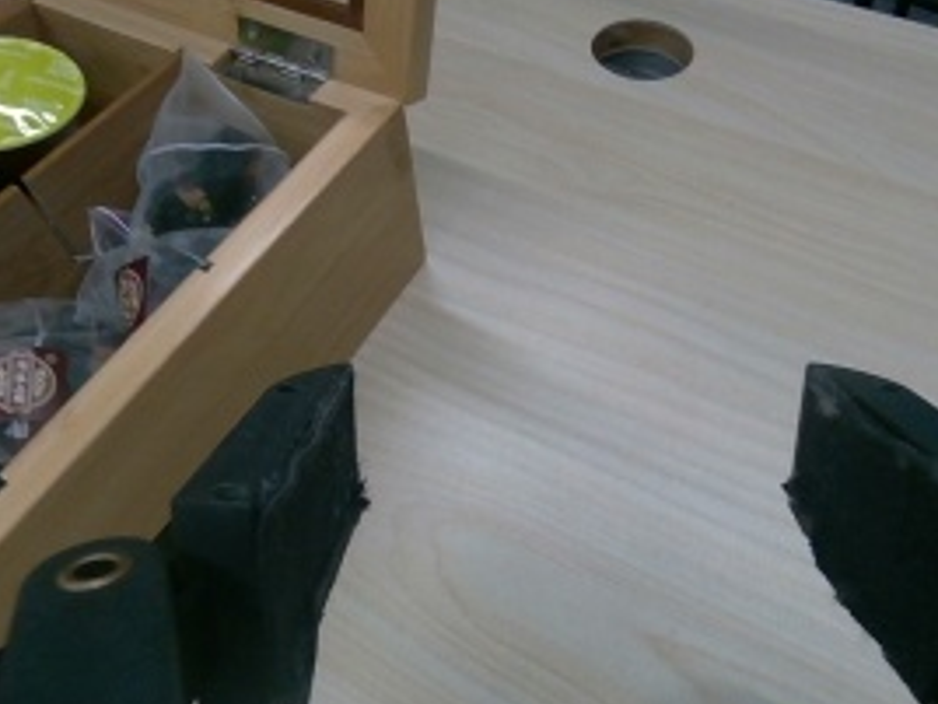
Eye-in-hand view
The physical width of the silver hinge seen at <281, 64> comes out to 19mm.
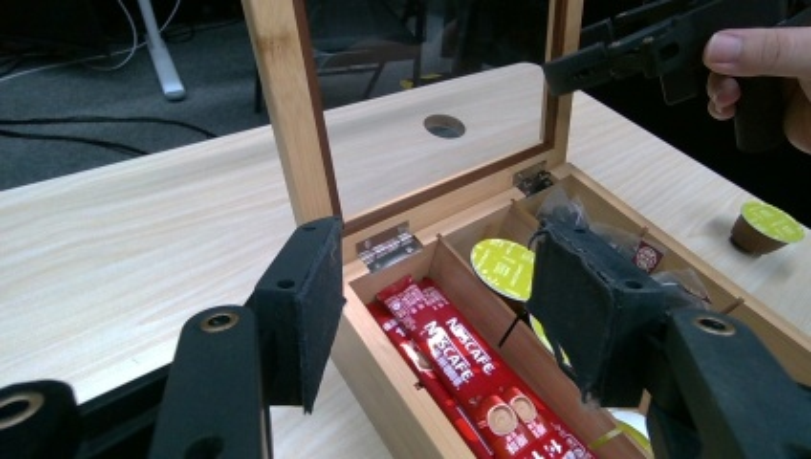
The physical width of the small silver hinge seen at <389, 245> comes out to 18mm.
